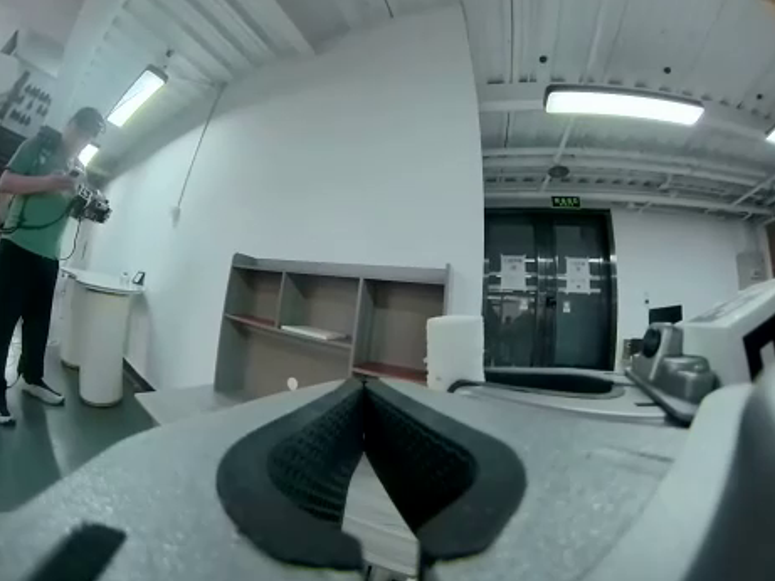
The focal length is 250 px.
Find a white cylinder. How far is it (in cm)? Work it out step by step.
Pixel: (453, 338)
Opposite edges: (427, 353), (483, 353)
Apparent span = 483 - 427 = 56 px
True span ≈ 3.0 cm
Depth = focal length × true span / apparent span = 250 × 3.0 / 56 = 13.4 cm
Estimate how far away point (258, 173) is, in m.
1.295
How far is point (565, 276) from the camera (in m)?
2.800
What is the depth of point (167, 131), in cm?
217.7
